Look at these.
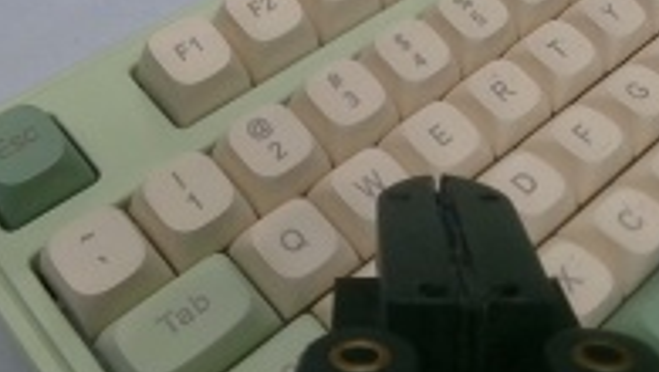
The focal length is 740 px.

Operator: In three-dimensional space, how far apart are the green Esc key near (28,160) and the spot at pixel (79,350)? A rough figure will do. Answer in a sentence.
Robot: The distance separating the green Esc key near (28,160) and the spot at pixel (79,350) is roughly 0.04 meters.
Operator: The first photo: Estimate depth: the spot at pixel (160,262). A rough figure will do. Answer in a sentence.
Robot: Looking through the camera, the spot at pixel (160,262) is about 0.13 meters away.
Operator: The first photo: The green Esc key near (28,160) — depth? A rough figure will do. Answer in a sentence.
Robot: The distance between the lens and the green Esc key near (28,160) is 0.14 meters.
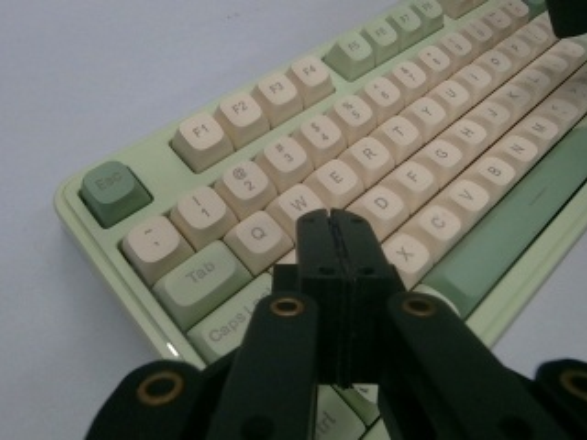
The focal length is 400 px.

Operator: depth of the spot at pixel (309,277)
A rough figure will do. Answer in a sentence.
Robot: The distance from the camera to the spot at pixel (309,277) is 0.07 meters.
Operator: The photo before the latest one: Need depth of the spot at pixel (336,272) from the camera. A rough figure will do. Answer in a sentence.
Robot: Looking through the camera, the spot at pixel (336,272) is about 0.13 meters away.
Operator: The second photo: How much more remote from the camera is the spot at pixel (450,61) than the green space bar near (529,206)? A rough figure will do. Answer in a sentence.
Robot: Measured from the camera, the spot at pixel (450,61) sits behind the green space bar near (529,206) by 0.04 meters.
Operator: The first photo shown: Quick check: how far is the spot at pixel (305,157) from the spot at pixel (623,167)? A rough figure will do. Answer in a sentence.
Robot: The distance of the spot at pixel (305,157) from the spot at pixel (623,167) is about 0.07 meters.
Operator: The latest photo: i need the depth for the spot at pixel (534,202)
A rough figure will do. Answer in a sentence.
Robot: The estimated depth of the spot at pixel (534,202) from the camera is 0.15 meters.
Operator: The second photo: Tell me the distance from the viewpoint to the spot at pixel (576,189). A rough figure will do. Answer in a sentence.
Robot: Judging by eye, the spot at pixel (576,189) is 0.17 meters from the camera.
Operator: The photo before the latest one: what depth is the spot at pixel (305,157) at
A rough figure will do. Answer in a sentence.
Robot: The distance between the lens and the spot at pixel (305,157) is 0.14 meters.
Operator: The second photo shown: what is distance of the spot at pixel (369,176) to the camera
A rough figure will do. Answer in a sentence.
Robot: Judging by eye, the spot at pixel (369,176) is 0.15 meters from the camera.
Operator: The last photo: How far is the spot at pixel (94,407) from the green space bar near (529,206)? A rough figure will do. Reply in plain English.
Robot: Straight-line distance, the spot at pixel (94,407) to the green space bar near (529,206): 0.17 meters.
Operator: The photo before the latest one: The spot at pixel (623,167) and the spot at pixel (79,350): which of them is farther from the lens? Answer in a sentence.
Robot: Ranking the spot at pixel (623,167) and the spot at pixel (79,350) by depth, the farther comes out as the spot at pixel (623,167).
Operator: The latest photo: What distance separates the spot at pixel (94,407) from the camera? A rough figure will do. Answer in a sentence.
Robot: Seen from the camera, the spot at pixel (94,407) lies at a depth of 0.13 meters.
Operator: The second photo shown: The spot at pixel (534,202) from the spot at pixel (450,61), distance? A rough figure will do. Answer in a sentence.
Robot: Between the spot at pixel (534,202) and the spot at pixel (450,61), the distance is 0.08 meters.
